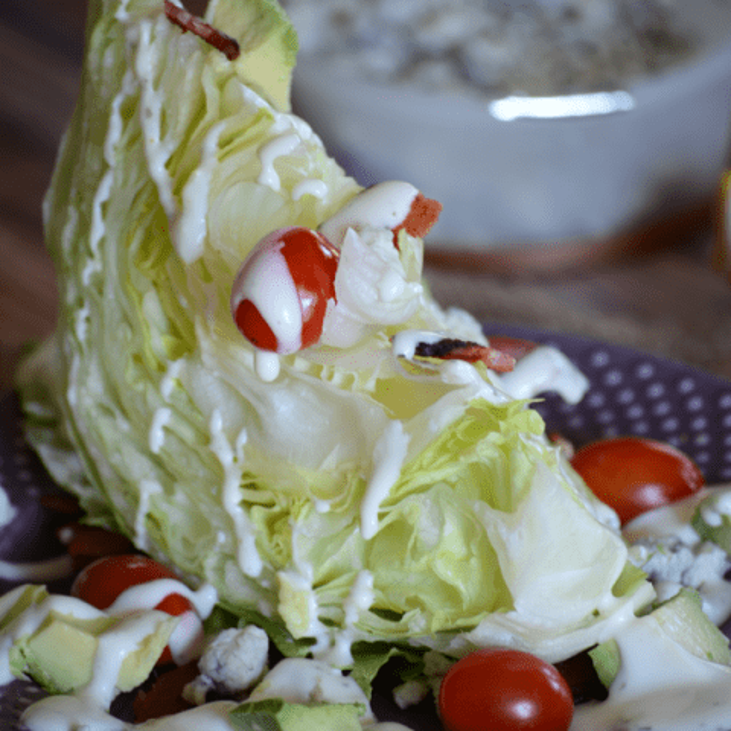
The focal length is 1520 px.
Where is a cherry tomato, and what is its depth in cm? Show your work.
Location: (637, 474)
Opposite edges: (571, 463), (704, 482)
Size in the image = sqrt((704 - 571)^2 + (482 - 463)^2) = 134 px
Real size ≈ 2.7 cm
Distance from the camera = focal length * real size / size in the image = 1520 * 2.7 / 134 = 30.6 cm
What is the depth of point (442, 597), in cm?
26.7
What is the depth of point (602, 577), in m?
0.26
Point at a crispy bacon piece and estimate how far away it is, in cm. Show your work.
Location: (466, 354)
Opposite edges: (416, 346), (513, 361)
Size in the image = sqrt((513 - 416)^2 + (361 - 346)^2) = 98 px
Real size ≈ 1.6 cm
Distance from the camera = focal length * real size / size in the image = 1520 * 1.6 / 98 = 24.8 cm
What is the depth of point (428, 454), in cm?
25.6
